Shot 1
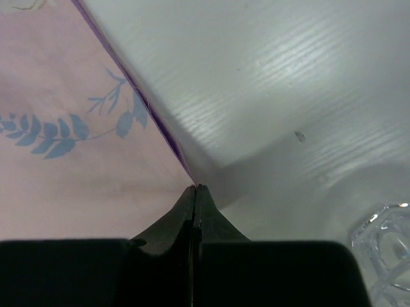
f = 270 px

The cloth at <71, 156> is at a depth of seven inches.
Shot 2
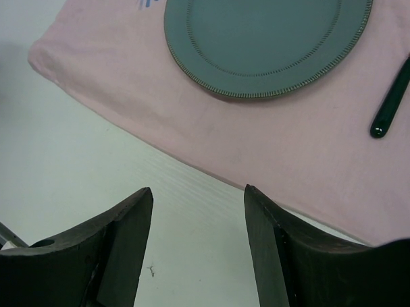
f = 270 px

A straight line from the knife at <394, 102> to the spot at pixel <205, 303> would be eleven inches long.
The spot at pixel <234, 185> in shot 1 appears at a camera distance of six inches.
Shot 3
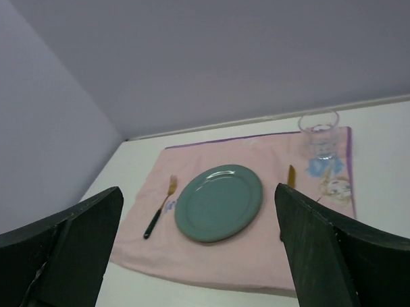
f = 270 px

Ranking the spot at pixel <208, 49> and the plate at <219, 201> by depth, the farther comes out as the spot at pixel <208, 49>.
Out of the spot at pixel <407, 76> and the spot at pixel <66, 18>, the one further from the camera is the spot at pixel <66, 18>.
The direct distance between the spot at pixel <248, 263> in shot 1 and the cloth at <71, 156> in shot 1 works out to seven inches.
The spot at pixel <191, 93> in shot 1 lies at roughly six inches from the camera.
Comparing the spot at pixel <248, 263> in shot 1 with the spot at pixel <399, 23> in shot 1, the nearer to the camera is the spot at pixel <248, 263> in shot 1.
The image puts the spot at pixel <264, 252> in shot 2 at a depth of four inches.
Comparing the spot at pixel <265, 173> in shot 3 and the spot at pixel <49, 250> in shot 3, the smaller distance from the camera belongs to the spot at pixel <49, 250> in shot 3.
